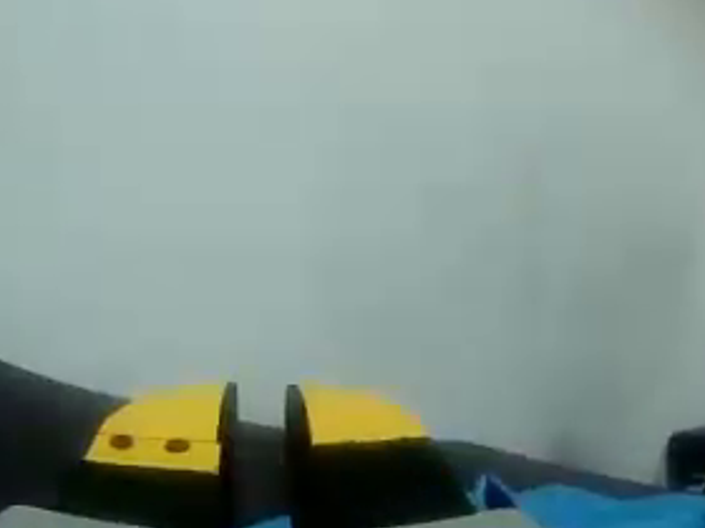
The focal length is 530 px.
Query: Relative to the camera, is the spot at (638, 302) nearer than the spot at (484, 41)? Yes or no?
Result: No
Query: Does the spot at (701, 157) or the spot at (217, 275) sit farther from the camera?
Result: Probably the spot at (701, 157).
Query: Estimate the real-world distance between the spot at (484, 41) and the spot at (162, 277). No need to be exact.
Result: Straight line: 65 centimetres.
Query: What distance is the spot at (273, 41) from the camera at? No need to be exact.
Result: 65 centimetres, roughly.
Query: Give me the direct distance from the spot at (701, 157) to the spot at (217, 275). No need to be exact.
Result: About 133 centimetres.
